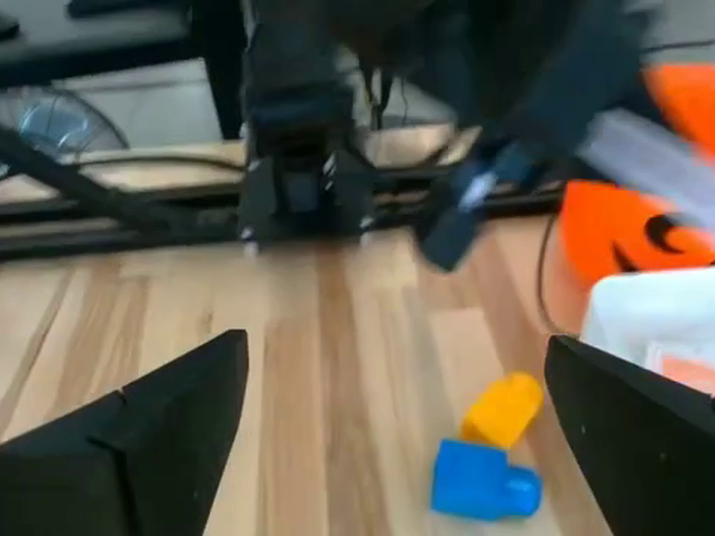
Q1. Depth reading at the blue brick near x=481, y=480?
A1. The depth is 10.6 inches.

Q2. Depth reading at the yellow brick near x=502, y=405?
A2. The depth is 11.8 inches.

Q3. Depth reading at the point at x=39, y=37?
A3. The depth is 26.4 inches.

